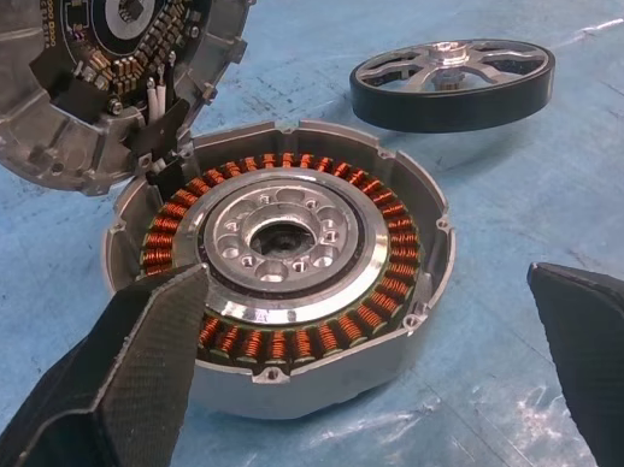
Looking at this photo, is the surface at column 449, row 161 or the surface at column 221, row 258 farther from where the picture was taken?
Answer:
My answer is the surface at column 449, row 161.
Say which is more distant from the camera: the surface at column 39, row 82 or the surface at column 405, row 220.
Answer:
I'd go with the surface at column 405, row 220.
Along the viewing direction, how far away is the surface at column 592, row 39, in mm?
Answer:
Depth: 278 millimetres.
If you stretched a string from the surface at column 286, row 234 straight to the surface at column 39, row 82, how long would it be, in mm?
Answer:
Roughly 70 millimetres in a straight line.
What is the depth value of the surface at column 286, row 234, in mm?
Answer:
Maybe 139 millimetres.
